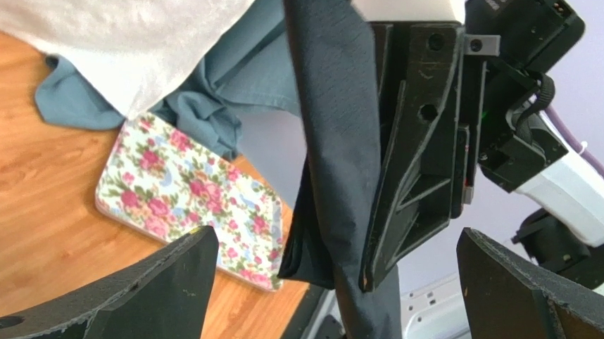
Find the distance between the point at [371, 299] and the camera. A rough figure will do. The camera is 193 millimeters from the point at [371, 299].
Work out how far the point at [509, 294] is from the camera's viewpoint. A rough figure will do. It's roughly 98 millimeters from the lens.
Distance, the point at [325, 79] to the point at [377, 268]? A rough figure will do. The distance is about 85 millimeters.
Say which is nearer to the lens: the point at [334, 146] or the point at [27, 183]. Closer: the point at [334, 146]
